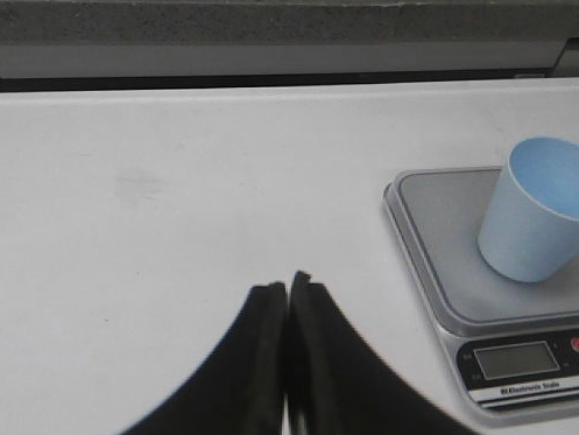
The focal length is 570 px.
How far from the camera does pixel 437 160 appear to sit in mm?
541

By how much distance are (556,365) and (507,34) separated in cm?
34.9

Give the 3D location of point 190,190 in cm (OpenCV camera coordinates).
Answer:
(-8.4, -2.3, 48.3)

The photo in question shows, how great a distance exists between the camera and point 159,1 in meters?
0.491

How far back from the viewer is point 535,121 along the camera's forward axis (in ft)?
1.948

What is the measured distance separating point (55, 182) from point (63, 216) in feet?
0.125

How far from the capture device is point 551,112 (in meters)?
0.607

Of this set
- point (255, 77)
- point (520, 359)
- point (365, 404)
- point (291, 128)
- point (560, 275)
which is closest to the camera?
point (365, 404)

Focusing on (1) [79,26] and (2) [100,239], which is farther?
(1) [79,26]

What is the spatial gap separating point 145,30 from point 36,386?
30.9 centimetres

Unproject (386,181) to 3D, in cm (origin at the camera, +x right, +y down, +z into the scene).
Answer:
(8.8, -3.3, 51.6)

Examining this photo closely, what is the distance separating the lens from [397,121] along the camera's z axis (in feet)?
1.880

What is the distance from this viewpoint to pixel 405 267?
1.494 ft

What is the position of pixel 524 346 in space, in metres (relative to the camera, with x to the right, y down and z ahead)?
(0.160, 0.088, 0.398)

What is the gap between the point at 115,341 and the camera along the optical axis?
0.388 m

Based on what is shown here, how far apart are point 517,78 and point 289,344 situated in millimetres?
627

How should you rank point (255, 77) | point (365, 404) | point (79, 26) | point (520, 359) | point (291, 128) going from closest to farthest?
point (365, 404)
point (520, 359)
point (79, 26)
point (291, 128)
point (255, 77)

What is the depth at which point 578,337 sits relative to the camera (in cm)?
40.8

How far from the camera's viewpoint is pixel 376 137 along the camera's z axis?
0.554 m

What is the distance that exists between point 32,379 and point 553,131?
521 mm

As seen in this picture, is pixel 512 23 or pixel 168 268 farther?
pixel 512 23

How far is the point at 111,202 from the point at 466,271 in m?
0.281

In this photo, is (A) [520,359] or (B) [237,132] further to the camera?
(B) [237,132]
